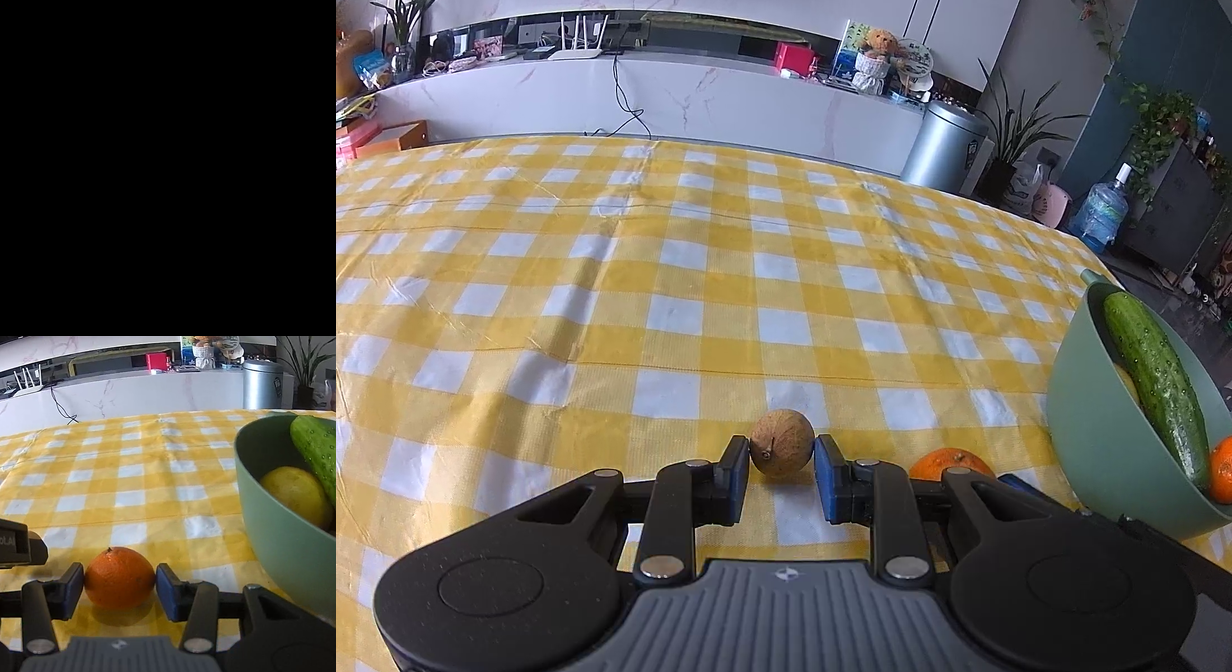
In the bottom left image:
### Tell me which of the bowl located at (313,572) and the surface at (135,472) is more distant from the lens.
surface at (135,472)

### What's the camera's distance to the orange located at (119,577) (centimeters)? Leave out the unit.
12.6

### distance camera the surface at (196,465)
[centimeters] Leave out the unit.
32.2

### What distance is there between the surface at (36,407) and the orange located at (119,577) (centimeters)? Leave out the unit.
169.3

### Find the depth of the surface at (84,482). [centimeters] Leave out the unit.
29.8

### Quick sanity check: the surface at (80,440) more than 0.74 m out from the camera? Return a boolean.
False

